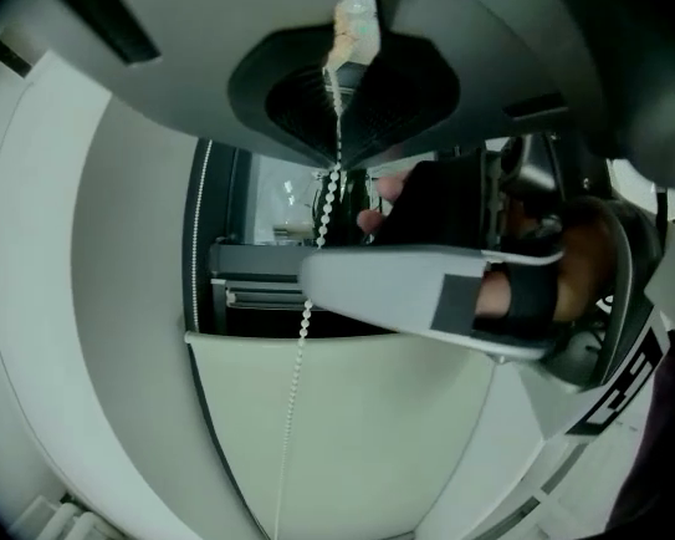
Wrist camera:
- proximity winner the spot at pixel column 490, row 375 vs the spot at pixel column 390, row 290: the spot at pixel column 390, row 290
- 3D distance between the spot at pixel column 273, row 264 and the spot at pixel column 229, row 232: 18.7cm
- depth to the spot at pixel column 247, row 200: 56.4cm
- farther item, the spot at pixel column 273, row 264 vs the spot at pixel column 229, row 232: the spot at pixel column 229, row 232
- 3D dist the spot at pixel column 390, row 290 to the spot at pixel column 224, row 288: 38.4cm
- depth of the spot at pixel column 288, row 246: 38.3cm
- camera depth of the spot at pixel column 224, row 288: 35.6cm
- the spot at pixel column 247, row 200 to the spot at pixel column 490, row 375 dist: 94.6cm
